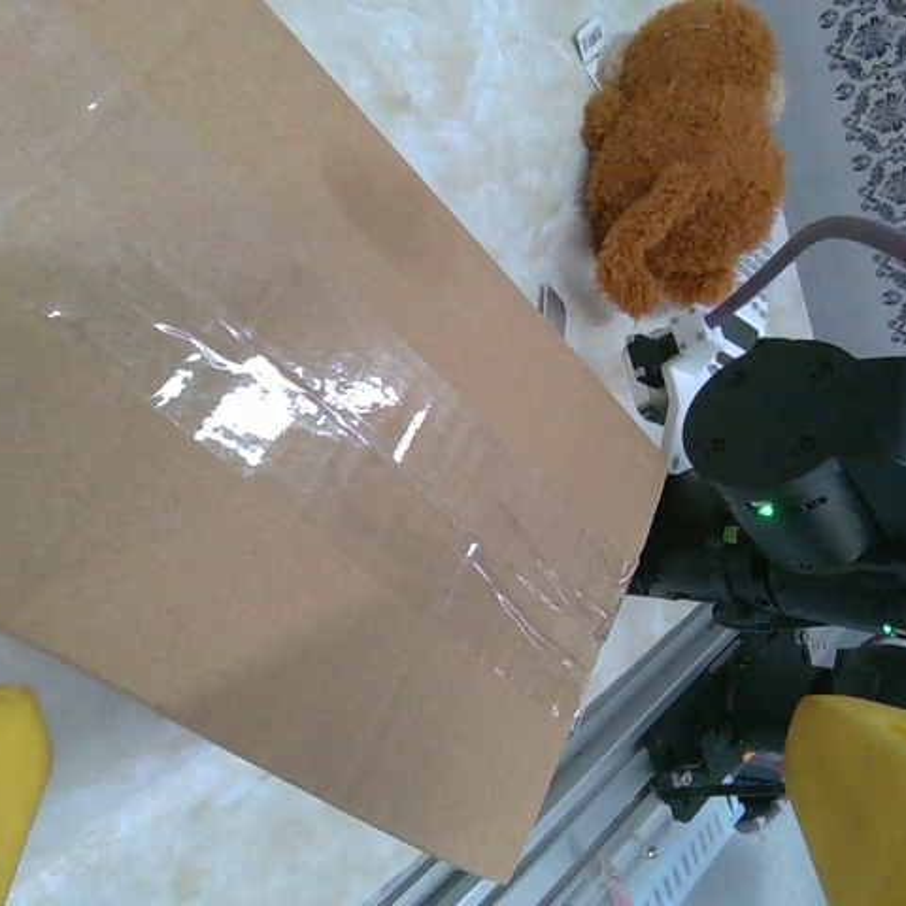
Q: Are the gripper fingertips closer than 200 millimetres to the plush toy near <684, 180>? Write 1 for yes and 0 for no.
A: 0
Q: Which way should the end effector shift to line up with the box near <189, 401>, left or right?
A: left
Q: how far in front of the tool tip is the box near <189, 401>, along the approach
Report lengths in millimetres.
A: 63 millimetres
